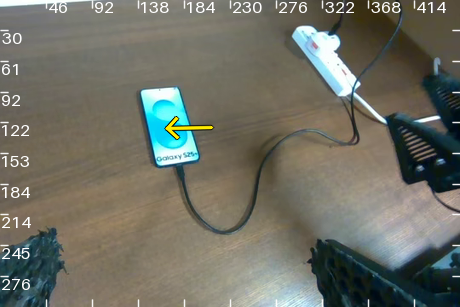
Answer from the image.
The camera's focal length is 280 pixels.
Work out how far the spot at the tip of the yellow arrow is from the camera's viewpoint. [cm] 47.7 centimeters, roughly.
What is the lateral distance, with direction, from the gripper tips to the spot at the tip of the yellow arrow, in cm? Roughly 4.1 centimeters left for the spot at the tip of the yellow arrow.
